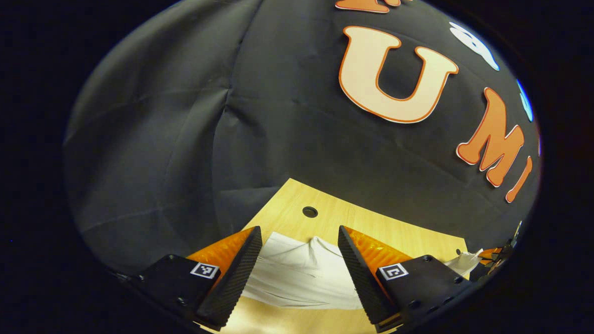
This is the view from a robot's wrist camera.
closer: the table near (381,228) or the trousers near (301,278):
the trousers
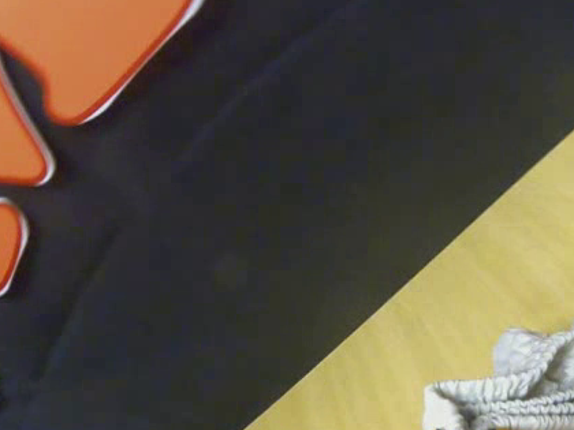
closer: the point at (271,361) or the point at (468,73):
the point at (468,73)
